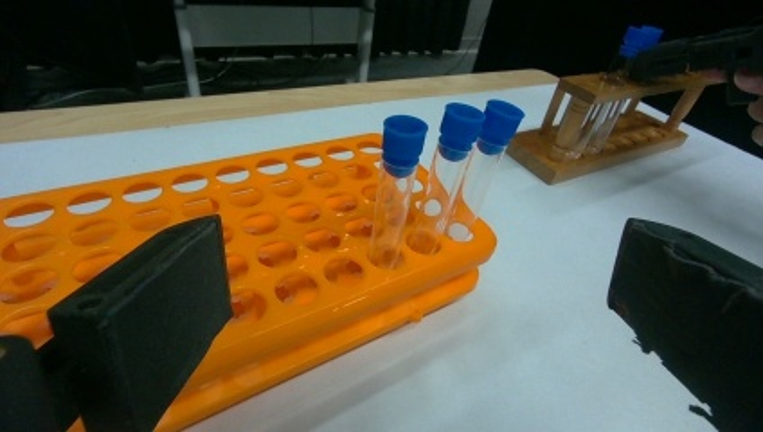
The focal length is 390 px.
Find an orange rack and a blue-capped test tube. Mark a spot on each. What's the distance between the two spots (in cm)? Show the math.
Orange rack: at (319, 301), depth ≈ 15.9 cm
Blue-capped test tube: at (403, 137), depth ≈ 13.8 cm
Gap in the image plane ≈ 7.1 cm
Depth gap = 15.9 − 13.8 = 2.1 cm
Total distance = √(gap in the image plane² + depth gap²) = √(7.1² + 2.1²) = 7.4 cm
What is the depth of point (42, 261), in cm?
15.6
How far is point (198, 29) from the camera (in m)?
1.472
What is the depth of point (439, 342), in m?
0.208
